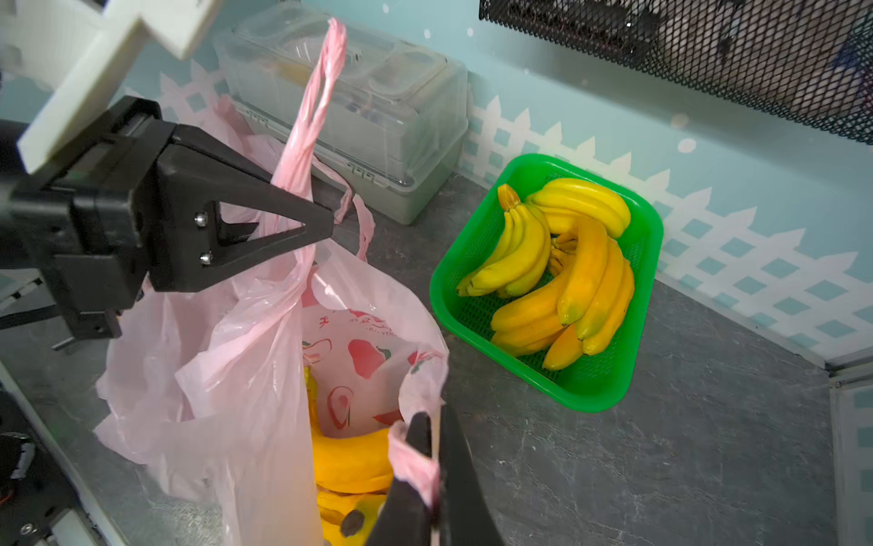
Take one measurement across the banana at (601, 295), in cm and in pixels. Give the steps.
Actual size: about 13.2 cm
Edges: (584, 339), (620, 249)
Size in the image = sqrt((620 - 584)^2 + (339 - 249)^2) = 97 px
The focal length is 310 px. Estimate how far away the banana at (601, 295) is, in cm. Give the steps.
Depth = focal length * actual size / size in the image = 310 * 13.2 / 97 = 42.2 cm
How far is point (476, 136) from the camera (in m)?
0.643
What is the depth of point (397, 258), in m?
0.552
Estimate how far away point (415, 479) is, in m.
0.068
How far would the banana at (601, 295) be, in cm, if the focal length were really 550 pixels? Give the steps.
Depth = focal length * actual size / size in the image = 550 * 13.2 / 97 = 74.8 cm
